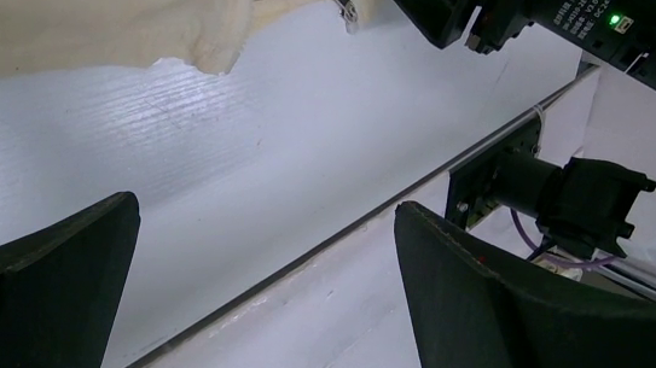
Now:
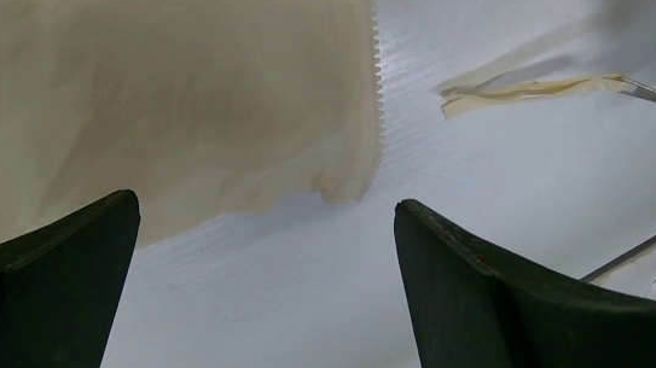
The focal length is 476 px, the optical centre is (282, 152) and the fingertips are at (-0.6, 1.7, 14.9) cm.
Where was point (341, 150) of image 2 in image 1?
[219, 18]
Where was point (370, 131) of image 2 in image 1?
[244, 3]
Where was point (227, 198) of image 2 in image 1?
[121, 49]
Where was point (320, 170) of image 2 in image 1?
[199, 35]
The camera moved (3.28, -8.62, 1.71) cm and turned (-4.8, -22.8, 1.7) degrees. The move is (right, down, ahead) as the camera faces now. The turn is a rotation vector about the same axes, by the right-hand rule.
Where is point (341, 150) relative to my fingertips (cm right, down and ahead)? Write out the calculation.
Same point in image 1: (219, 18)
Lens distortion: small
With the camera's turn undone = (219, 18) rotated by (4.8, 22.8, -1.7) degrees = (408, -32)
Shift in y = -32 - 150 = -182 px
Pixels from centre = -32 - 152 = -184 px
Depth = (focal length * move down - pixels from centre * move ahead) / shift = (476 * (-8.62) - (-184) * 1.71) / (-182) = (-4103.12 - (-314.64)) / (-182) = -3788.48 / (-182) = 20.8 cm
Right of the camera = (x - centre x) * depth / focal length = (341 - 282) * 20.8 / 476 = 2.6 cm
Down from the camera = (y - centre y) * depth / focal length = (150 - 152) * 20.8 / 476 = -0.1 cm
From the fingertips = (right, down, depth) - fingertips = (2.6, -0.1, 20.8) - (-0.6, 1.7, 14.9) = (3.2, -1.8, 5.9) cm
Is that point where the fingertips would close? no
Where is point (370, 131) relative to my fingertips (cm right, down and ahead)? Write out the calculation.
Same point in image 1: (244, 3)
Lens distortion: small
With the camera's turn undone = (244, 3) rotated by (4.8, 22.8, -1.7) degrees = (435, -53)
Shift in y = -53 - 131 = -184 px
Pixels from centre = -53 - 152 = -205 px
Depth = (focal length * move down - pixels from centre * move ahead) / shift = (476 * (-8.62) - (-205) * 1.71) / (-184) = (-4103.12 - (-350.55)) / (-184) = -3752.57 / (-184) = 20.4 cm
Right of the camera = (x - centre x) * depth / focal length = (370 - 282) * 20.4 / 476 = 3.8 cm
Down from the camera = (y - centre y) * depth / focal length = (131 - 152) * 20.4 / 476 = -0.9 cm
From the fingertips = (right, down, depth) - fingertips = (3.8, -0.9, 20.4) - (-0.6, 1.7, 14.9) = (4.4, -2.6, 5.5) cm
Is that point where the fingertips would close? no
